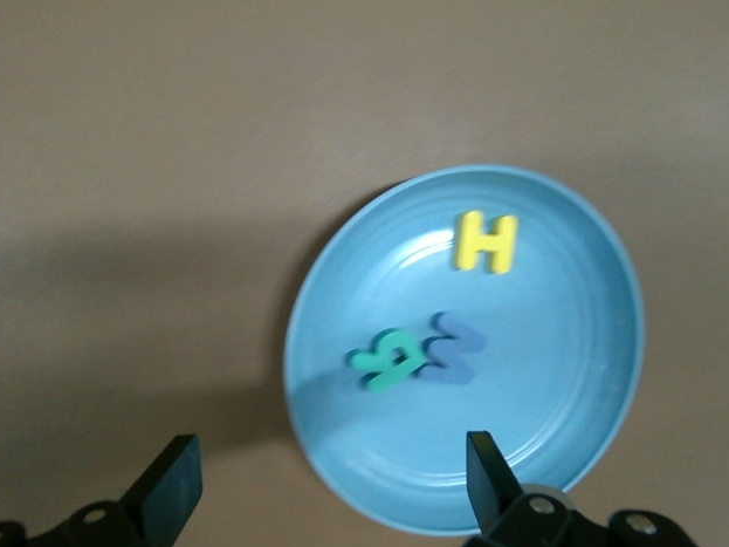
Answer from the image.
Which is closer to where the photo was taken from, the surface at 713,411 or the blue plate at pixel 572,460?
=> the blue plate at pixel 572,460
